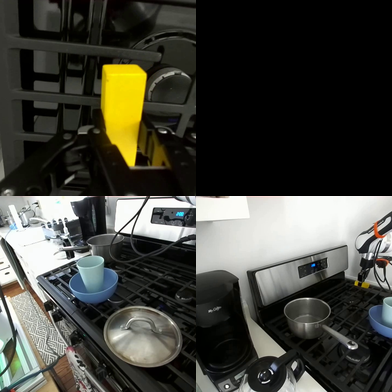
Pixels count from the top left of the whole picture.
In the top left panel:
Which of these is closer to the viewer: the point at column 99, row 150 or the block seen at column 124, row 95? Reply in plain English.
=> Pretty sure it's the point at column 99, row 150.
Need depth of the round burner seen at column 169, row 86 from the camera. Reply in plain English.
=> The depth is 9.3 inches.
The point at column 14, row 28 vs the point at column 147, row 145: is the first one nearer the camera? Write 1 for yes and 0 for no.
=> 0
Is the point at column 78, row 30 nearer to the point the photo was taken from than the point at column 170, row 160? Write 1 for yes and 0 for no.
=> 0
